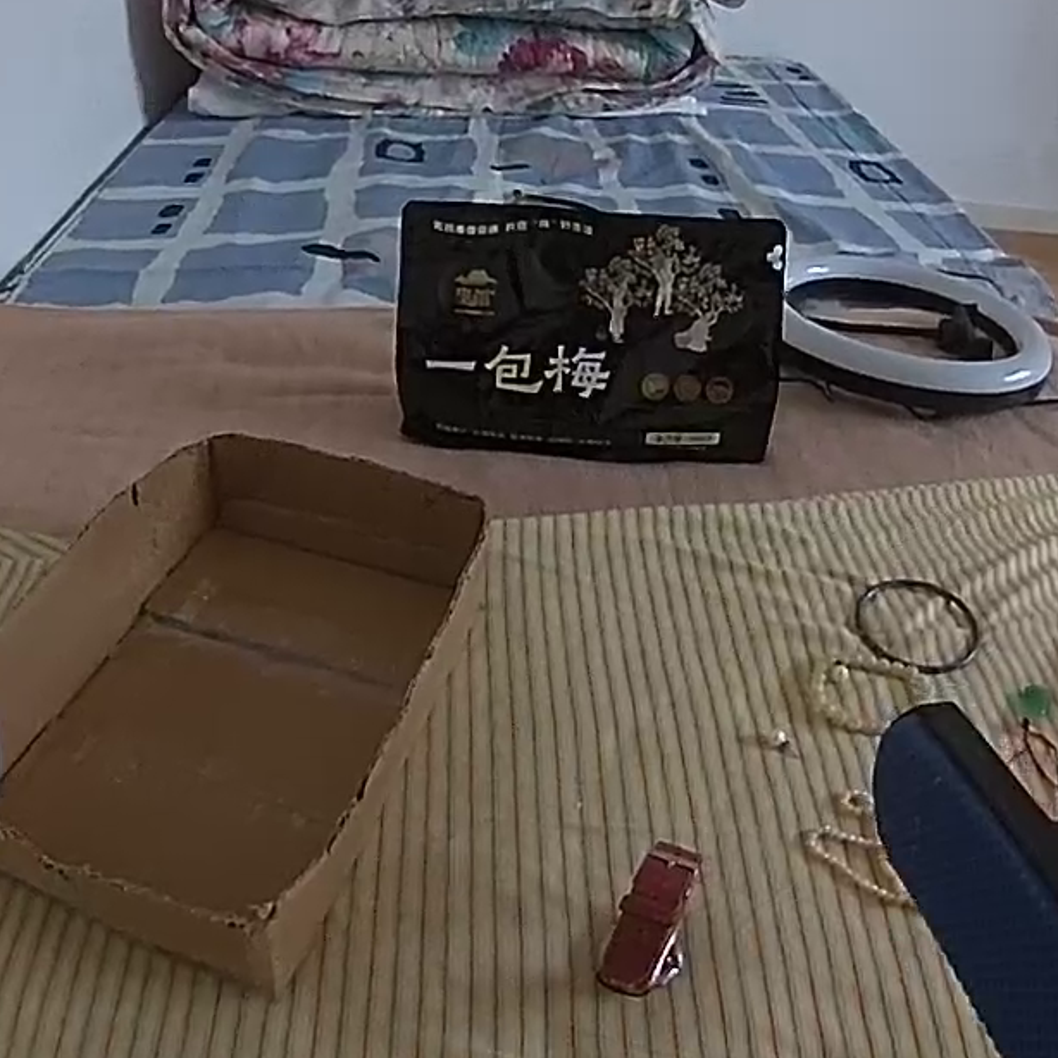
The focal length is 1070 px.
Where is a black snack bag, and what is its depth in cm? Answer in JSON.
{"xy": [569, 329], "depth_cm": 64.3}
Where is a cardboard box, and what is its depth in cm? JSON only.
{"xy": [205, 686], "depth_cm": 48.4}
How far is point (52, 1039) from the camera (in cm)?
32.8
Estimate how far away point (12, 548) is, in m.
0.57
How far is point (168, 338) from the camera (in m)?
0.79
